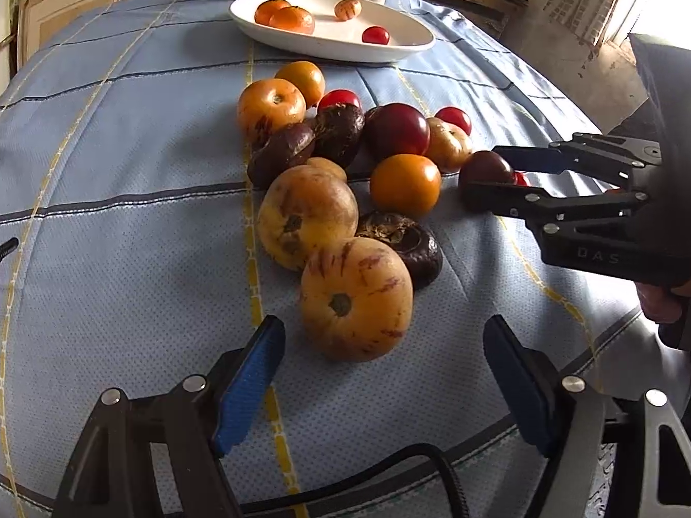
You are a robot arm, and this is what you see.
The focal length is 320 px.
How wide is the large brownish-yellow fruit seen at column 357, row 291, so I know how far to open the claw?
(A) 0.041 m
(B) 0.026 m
A

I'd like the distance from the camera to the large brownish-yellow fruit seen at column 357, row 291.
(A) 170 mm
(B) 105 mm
B

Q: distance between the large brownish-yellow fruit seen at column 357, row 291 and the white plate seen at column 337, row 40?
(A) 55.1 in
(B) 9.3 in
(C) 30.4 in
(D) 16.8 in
B

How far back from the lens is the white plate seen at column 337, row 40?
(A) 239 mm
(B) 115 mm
A

